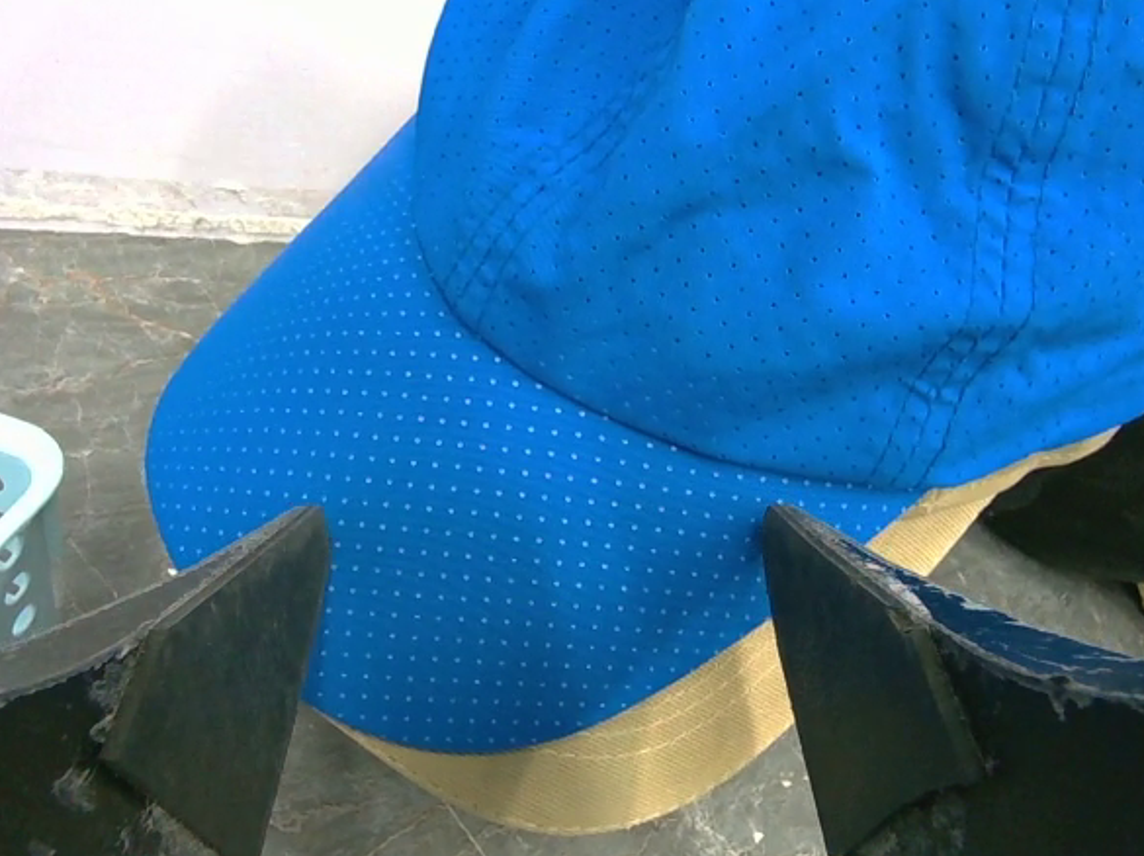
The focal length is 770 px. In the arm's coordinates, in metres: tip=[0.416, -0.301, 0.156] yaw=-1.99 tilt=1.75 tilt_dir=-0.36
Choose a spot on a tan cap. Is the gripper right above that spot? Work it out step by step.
Tan cap: at (701, 741)
Spot straight below the gripper: (543, 525)
Offset right in the image ≈ 0.039 m
Offset up in the image ≈ -0.028 m
Image right, in the arm's axes = (cos(yaw), sin(yaw)) = (cos(-1.99), sin(-1.99)) = (-0.407, -0.913)
Image up, in the arm's axes = (-sin(yaw), cos(yaw)) = (0.913, -0.407)
Move = offset right × image right + offset up × image up = 0.039 × (-0.407, -0.913) + (-0.028) × (0.913, -0.407) = (-0.041, -0.024) m
New position = tip + move = (0.416, -0.301) + (-0.041, -0.024) = (0.375, -0.325) m
Length of the move = √((-0.041)² + (-0.024)²) = 0.048 m
Lined up (within 0.02 m)? 0.048 ≥ 0.02, so no
